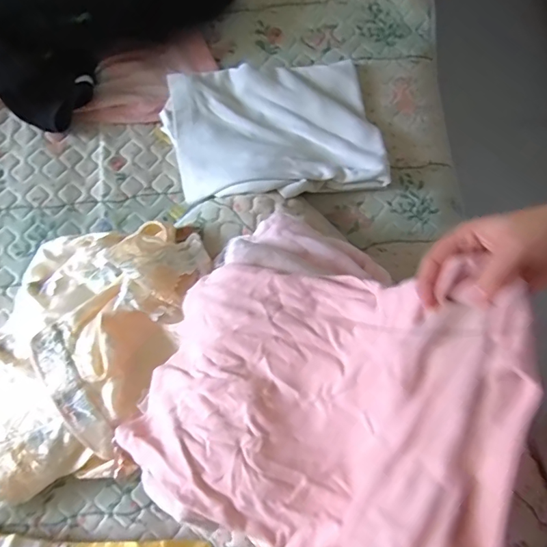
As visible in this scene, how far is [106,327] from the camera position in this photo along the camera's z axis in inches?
22.03

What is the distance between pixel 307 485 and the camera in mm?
417

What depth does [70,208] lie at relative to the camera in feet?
2.383

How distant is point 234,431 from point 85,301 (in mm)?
287

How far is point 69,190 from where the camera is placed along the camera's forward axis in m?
0.735

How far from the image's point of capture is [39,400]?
0.567 meters

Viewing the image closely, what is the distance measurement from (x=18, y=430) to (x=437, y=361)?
50.4cm

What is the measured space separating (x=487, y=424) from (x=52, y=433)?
1.613ft

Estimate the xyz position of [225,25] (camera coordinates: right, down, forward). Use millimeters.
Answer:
(-86, -442, 808)

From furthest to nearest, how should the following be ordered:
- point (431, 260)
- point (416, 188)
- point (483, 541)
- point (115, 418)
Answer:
point (416, 188), point (115, 418), point (431, 260), point (483, 541)

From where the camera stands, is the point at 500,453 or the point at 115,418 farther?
the point at 115,418

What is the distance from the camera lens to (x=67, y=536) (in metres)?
0.609

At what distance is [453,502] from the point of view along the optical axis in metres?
0.307

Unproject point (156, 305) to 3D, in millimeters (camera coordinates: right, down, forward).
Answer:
(-151, 41, 583)

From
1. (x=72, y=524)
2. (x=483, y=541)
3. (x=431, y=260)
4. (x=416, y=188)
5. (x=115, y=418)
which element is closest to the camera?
(x=483, y=541)

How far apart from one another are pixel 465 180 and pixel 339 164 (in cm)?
99.6

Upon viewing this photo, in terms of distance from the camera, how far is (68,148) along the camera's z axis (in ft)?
2.483

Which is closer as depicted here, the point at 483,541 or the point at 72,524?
the point at 483,541

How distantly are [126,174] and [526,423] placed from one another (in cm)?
65.5

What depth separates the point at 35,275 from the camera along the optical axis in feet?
2.138

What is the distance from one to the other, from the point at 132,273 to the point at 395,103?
51.9 centimetres

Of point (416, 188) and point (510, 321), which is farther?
point (416, 188)

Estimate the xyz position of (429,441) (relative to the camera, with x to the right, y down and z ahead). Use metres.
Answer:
(0.113, 0.122, 0.328)
